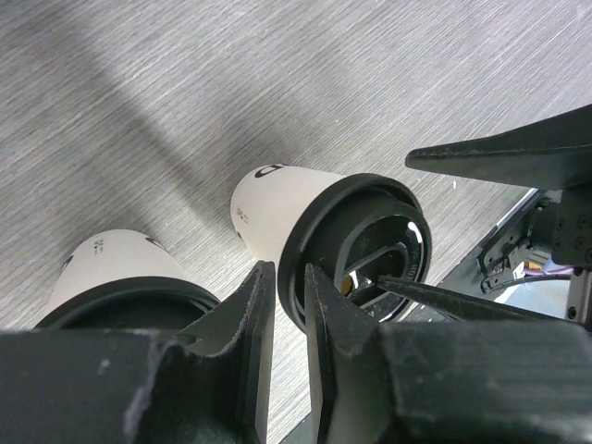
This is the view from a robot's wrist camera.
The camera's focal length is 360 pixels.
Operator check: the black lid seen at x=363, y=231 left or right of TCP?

right

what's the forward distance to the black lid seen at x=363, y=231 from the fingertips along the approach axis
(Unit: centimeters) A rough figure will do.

about 2 centimeters

